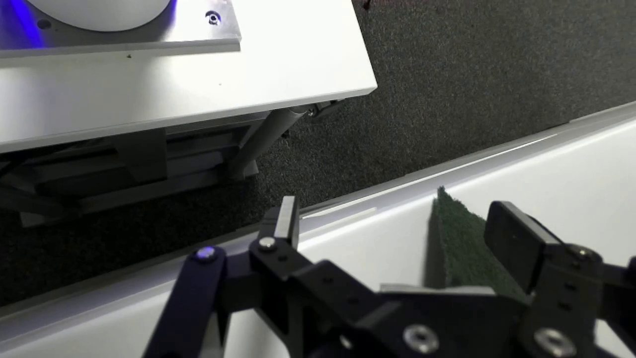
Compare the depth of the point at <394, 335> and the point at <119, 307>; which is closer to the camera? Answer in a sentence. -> The closer one is the point at <394, 335>.
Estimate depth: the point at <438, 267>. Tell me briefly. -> Approximately 22.2 centimeters.
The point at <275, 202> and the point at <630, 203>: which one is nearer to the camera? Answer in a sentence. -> The point at <630, 203> is nearer the lens.
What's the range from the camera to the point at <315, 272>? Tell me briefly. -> About 9.5 centimeters.
